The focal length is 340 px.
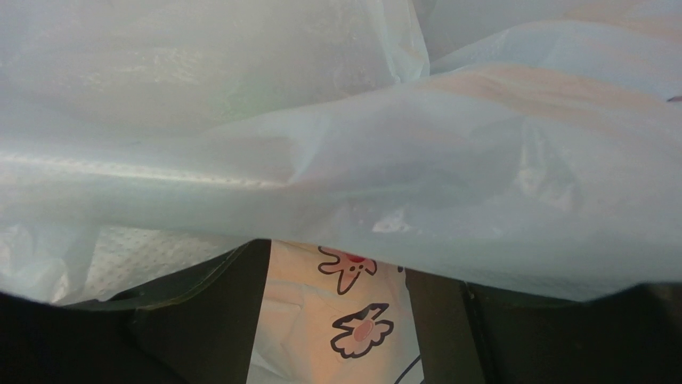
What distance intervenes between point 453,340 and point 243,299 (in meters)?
0.065

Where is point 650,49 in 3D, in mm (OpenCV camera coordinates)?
(193, -87, 209)

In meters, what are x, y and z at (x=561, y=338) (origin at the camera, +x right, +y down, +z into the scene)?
(0.032, 0.021, 0.048)

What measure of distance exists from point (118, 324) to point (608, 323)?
0.211ft

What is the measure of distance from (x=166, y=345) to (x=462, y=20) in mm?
268

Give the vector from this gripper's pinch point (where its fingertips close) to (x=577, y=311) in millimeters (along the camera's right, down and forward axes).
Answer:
(31, -2, -106)

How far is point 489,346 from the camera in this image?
64 millimetres

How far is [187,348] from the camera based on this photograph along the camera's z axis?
0.071 metres

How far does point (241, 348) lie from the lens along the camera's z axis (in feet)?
0.357

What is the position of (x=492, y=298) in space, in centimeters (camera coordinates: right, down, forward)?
(3.0, 2.1, 6.6)

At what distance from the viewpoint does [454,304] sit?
8.3 cm

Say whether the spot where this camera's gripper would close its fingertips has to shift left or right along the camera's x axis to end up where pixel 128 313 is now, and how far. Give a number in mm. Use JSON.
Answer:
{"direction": "left", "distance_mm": 31}

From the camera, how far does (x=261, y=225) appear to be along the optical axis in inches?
4.63

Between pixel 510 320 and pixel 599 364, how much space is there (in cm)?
1.5

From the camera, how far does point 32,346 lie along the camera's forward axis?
40 mm

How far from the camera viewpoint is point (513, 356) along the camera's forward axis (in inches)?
2.30

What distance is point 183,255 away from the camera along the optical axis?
0.117m

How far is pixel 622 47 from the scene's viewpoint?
0.695 ft

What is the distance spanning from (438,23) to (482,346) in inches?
9.57

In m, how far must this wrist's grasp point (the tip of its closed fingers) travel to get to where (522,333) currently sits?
0.101

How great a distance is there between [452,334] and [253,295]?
7.0 centimetres
